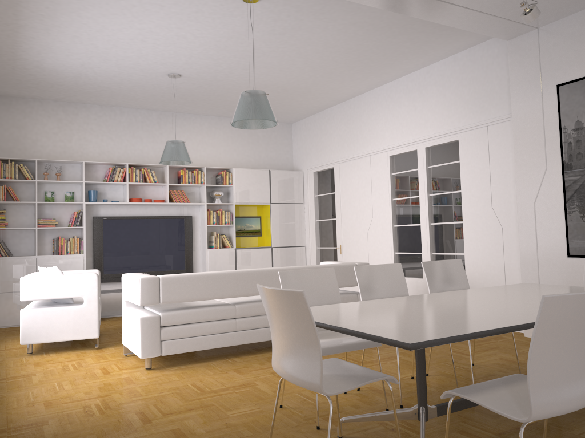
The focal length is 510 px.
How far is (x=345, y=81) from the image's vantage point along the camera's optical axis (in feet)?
25.0

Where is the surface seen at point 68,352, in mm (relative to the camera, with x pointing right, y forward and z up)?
(-2417, 5474, -1562)

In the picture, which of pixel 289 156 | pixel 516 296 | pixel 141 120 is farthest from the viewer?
pixel 289 156

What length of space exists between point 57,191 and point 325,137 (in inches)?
182

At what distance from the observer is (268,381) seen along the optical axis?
413 cm

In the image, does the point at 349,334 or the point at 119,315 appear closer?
the point at 349,334

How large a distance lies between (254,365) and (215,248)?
4.49 meters

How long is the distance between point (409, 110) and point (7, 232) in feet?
20.6

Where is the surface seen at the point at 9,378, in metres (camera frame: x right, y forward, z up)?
(-2.50, 4.48, -1.51)

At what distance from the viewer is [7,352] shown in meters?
5.61

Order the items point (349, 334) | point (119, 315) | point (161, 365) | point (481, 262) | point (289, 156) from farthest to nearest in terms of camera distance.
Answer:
point (289, 156) > point (119, 315) > point (481, 262) > point (161, 365) > point (349, 334)

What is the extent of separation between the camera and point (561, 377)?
1.91 meters

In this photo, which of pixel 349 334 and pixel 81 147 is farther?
pixel 81 147

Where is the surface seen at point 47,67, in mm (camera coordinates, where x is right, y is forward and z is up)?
(-3212, 6645, 1851)

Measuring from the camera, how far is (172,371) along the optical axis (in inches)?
179

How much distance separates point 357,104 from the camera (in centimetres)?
846

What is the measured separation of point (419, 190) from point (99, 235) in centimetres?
509

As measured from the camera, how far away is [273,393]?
3.79 meters

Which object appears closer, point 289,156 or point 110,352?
point 110,352

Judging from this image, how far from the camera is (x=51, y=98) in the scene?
8.04 meters

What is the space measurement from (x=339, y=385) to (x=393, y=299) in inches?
45.7

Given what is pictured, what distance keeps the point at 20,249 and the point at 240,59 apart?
448cm

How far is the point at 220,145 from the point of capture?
9.56 metres
